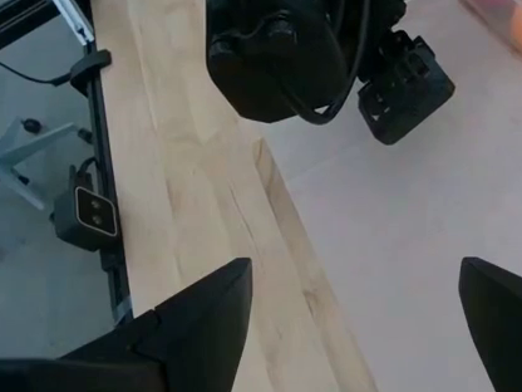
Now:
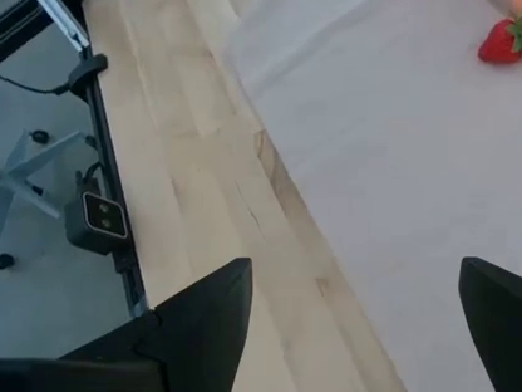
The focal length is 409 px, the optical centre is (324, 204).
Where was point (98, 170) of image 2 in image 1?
[92, 165]
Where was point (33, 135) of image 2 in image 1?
[24, 123]
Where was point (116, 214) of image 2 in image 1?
[107, 211]
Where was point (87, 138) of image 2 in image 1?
[80, 132]
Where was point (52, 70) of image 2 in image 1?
[51, 61]
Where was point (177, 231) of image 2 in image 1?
[168, 233]
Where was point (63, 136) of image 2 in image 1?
[55, 127]
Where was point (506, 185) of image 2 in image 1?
[498, 213]
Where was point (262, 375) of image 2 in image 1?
[243, 385]
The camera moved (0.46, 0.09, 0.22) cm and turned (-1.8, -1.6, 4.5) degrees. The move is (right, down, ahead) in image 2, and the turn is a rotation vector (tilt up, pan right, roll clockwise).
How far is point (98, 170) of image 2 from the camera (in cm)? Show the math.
Same point in image 1: (92, 165)
Lens distortion: small
With the camera's turn undone = (92, 165) rotated by (1.8, 1.6, -4.5) degrees = (103, 170)
Parallax in x = 103 - 98 = 5 px, too small to triangulate
Depth ≈ 45.7 cm
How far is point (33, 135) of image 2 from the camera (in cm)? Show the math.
Same point in image 1: (24, 123)
Lens distortion: small
With the camera's turn undone = (24, 123) rotated by (1.8, 1.6, -4.5) degrees = (34, 134)
Parallax in x = 34 - 33 = 1 px, too small to triangulate
Depth ≈ 196.4 cm
